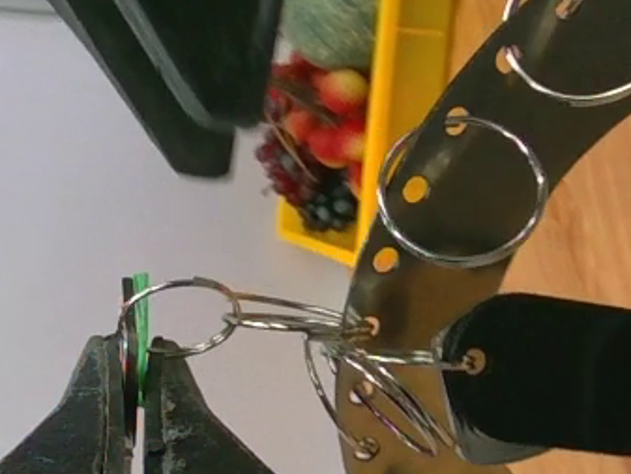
The surface at <300, 407> and the surface at <10, 59> are 0.505 m apart.
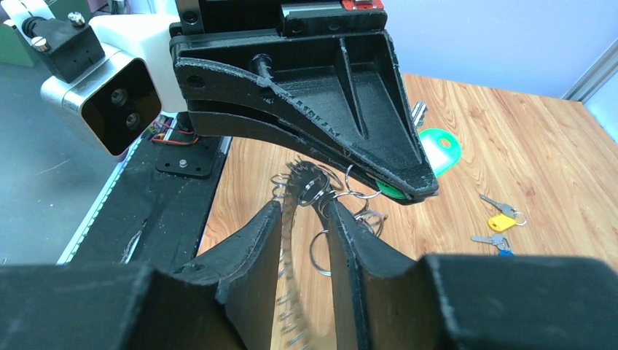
The surface at <240, 85> and the surface at <234, 86> are 0.003 m apart.
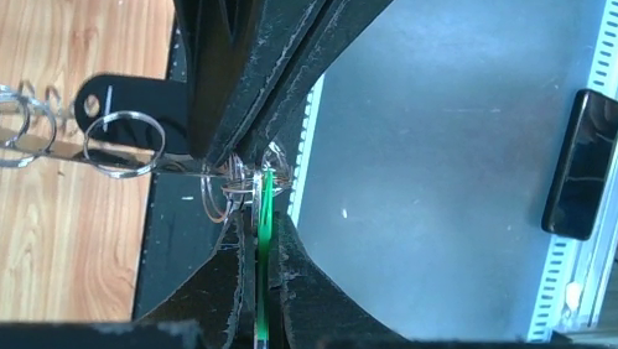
The surface at <603, 11> and the surface at <312, 133> are 0.382 m apart.
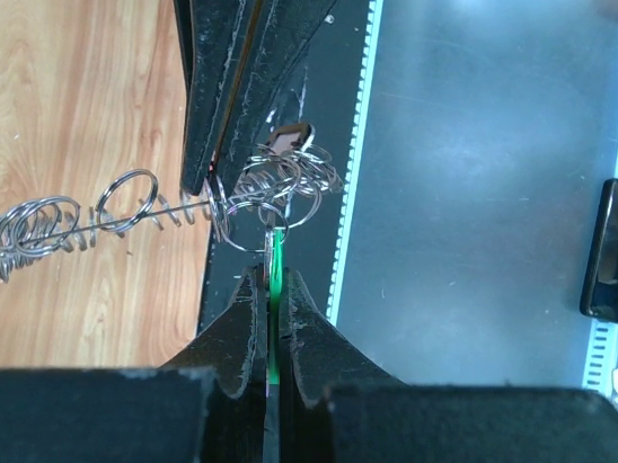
The surface at <287, 255> and the surface at <303, 63> are 0.174 m apart.
